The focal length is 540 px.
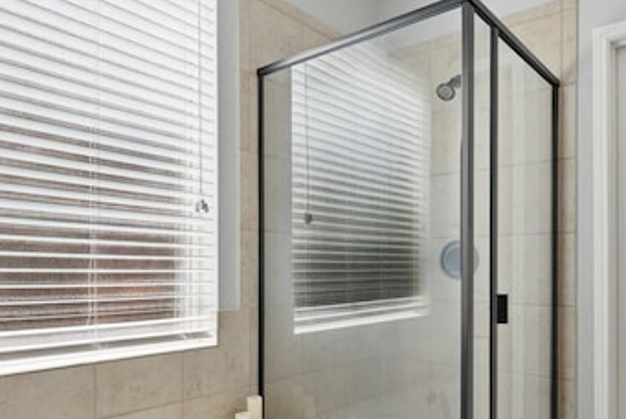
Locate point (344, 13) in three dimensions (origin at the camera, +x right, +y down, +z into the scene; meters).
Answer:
(0.15, -0.89, 2.64)

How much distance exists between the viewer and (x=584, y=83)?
2.21m

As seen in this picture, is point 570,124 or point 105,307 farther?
point 570,124

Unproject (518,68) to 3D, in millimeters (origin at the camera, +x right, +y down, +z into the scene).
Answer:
(739, -491, 1980)

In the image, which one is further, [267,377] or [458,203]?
[267,377]

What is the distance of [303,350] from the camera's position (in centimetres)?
192

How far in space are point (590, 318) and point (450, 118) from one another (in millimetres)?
1072

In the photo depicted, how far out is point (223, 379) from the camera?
73.5 inches

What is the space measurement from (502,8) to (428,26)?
937 millimetres

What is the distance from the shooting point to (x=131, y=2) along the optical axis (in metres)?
1.79

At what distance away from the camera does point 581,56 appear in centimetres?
223

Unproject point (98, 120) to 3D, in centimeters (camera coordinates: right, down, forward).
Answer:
(-63, -25, 166)

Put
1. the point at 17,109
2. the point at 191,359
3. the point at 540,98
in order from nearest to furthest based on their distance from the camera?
the point at 17,109
the point at 191,359
the point at 540,98

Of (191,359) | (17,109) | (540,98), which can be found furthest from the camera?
(540,98)

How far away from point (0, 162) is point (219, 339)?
2.84 feet

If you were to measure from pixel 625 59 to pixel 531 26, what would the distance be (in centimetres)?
41

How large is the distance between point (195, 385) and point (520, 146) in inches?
55.9

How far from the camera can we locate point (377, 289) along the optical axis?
1763 mm

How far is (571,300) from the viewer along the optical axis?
7.00ft

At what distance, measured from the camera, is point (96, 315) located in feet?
5.22

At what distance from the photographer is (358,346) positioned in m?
1.81

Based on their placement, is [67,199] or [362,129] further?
[362,129]

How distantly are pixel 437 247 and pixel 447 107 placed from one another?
42 centimetres
